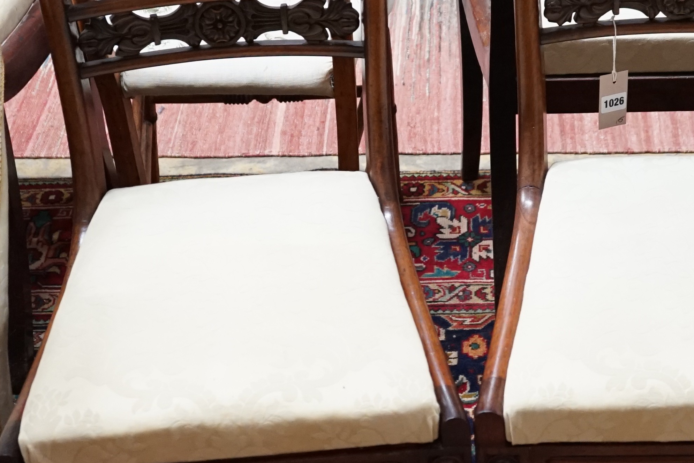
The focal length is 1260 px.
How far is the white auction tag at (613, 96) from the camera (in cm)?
169.9
